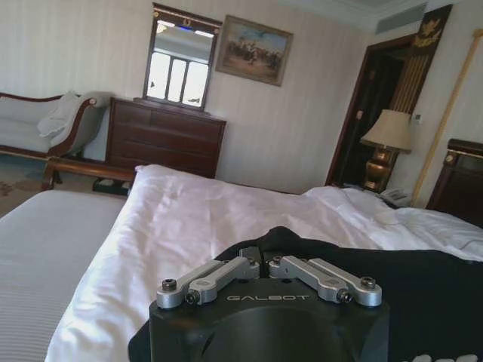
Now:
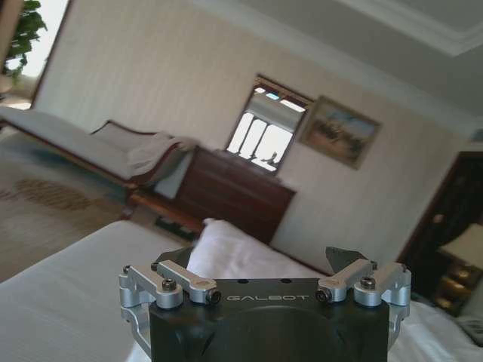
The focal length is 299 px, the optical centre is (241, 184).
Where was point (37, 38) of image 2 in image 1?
out of view
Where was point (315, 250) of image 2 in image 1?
[259, 172]
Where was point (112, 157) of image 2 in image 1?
[19, 133]
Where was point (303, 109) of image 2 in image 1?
[213, 35]
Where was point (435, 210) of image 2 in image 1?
[355, 108]
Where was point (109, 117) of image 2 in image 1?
[2, 90]
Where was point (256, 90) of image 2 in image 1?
[159, 24]
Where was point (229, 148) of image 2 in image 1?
[150, 94]
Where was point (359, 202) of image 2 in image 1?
[289, 117]
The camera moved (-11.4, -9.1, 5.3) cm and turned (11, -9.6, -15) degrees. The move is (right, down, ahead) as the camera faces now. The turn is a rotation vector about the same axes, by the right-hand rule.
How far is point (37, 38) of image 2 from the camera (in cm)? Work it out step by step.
Same point in image 1: out of view, so can't triangulate
Depth ≈ 425.4 cm
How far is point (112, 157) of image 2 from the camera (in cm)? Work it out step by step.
Same point in image 1: (19, 133)
Lens distortion: small
Without the rotation = (19, 133) rotated by (-11, 9.6, 15) degrees = (104, 150)
Parallax in x = 104 − 112 = -8 px, too small to triangulate
Depth ≈ 298.8 cm
